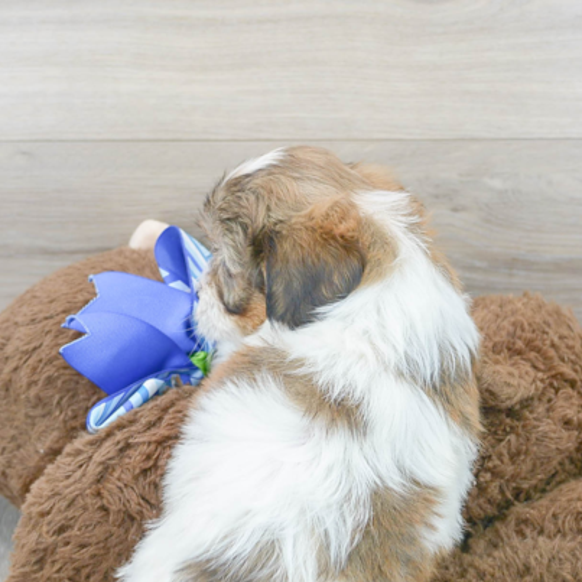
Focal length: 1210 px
How far does the camera sit from the puppy at pixel (x=306, y=483)? That's 0.473 meters.
Can you tell how far the blue ribbon bow is from the camera? Its depth is about 0.553 meters.
Out of the surface at (x=272, y=364) and the surface at (x=133, y=182), which is closer in? The nearer one is the surface at (x=272, y=364).
